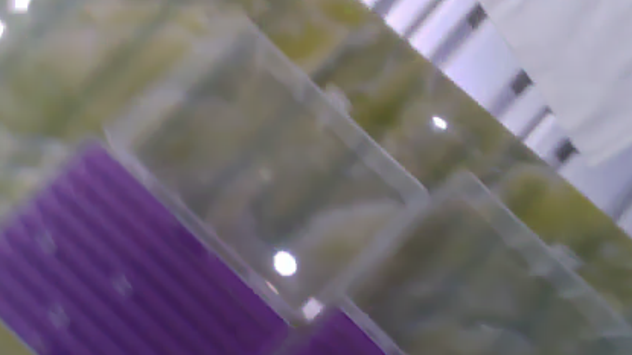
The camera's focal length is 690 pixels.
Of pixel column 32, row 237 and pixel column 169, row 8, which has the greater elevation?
pixel column 32, row 237
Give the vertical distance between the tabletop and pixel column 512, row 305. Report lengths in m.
0.000
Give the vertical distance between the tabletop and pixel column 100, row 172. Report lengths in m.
0.044
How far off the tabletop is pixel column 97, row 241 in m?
0.044
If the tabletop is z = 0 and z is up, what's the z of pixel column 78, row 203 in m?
0.044
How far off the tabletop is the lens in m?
0.328
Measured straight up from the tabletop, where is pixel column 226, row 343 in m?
0.044
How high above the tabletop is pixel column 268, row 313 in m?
0.043
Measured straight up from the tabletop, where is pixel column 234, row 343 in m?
0.044
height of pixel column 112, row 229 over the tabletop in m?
0.044
